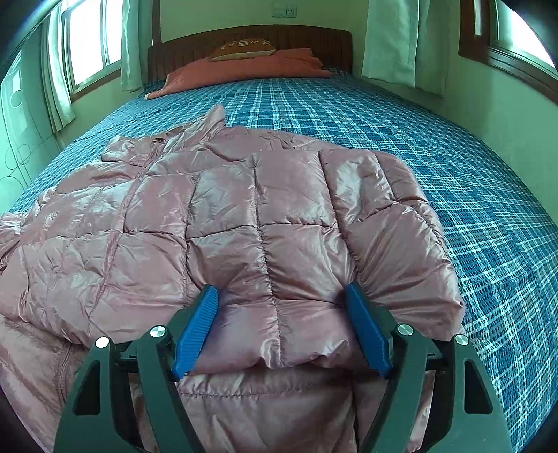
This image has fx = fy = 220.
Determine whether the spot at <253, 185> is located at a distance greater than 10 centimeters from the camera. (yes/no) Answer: yes
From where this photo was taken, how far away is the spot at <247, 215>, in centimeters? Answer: about 13.4 centimeters
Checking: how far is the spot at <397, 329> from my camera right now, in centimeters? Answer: about 6.7 centimeters
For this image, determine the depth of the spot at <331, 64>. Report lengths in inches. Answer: about 44.5 inches
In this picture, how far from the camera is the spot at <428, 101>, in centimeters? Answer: about 56.7 centimeters
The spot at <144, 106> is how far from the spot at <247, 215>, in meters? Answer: about 0.954 meters
